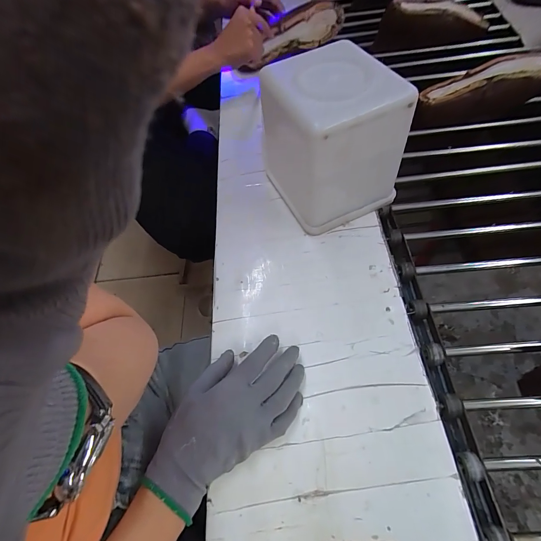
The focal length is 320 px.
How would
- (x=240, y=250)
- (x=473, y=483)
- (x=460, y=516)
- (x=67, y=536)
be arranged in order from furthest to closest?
(x=240, y=250) → (x=473, y=483) → (x=460, y=516) → (x=67, y=536)

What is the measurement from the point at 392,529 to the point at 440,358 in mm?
180

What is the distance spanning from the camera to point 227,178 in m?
0.531

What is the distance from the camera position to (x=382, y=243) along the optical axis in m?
0.430

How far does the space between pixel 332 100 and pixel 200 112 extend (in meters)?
0.592

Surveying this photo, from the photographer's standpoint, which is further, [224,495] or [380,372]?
[380,372]

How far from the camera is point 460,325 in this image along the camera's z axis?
0.573 m

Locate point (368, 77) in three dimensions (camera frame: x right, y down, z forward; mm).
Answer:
(109, -214, 358)

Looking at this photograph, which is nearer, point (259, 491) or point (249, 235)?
point (259, 491)

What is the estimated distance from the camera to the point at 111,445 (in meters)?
0.276

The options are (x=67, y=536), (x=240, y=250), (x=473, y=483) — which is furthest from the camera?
(x=240, y=250)

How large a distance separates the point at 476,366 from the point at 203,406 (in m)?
0.460

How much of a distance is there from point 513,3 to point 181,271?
4.463 ft

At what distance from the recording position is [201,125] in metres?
0.817

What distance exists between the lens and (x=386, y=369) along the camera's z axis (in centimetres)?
34.7

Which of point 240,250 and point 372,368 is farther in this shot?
point 240,250

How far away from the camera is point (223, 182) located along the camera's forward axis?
0.528m

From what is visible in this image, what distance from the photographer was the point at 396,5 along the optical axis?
2.388 ft

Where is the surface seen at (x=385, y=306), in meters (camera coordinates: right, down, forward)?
(0.137, 0.043, 0.383)

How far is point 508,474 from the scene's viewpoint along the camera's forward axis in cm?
43.9

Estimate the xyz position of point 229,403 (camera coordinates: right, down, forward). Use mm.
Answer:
(-37, 119, 290)

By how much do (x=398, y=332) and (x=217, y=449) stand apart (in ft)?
0.741

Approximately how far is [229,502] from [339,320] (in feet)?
0.703
